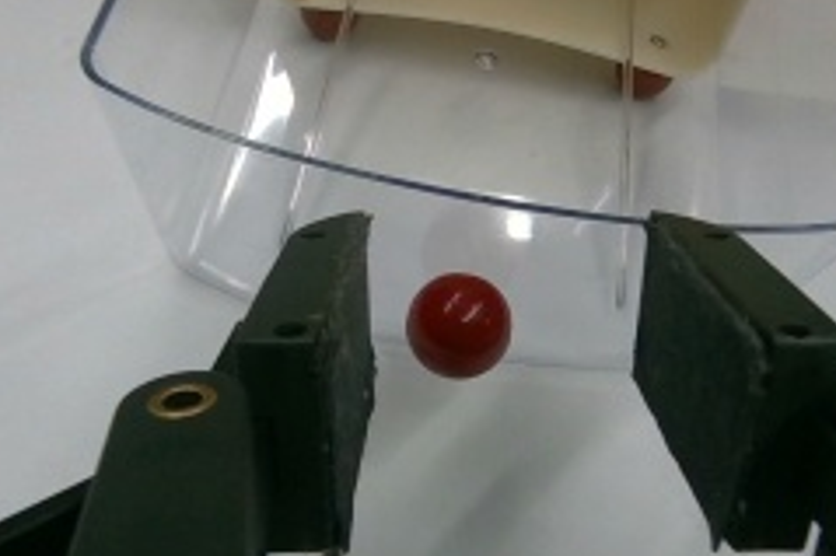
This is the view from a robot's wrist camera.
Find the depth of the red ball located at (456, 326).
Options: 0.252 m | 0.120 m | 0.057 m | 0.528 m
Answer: 0.120 m
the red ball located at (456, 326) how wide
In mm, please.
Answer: 16 mm
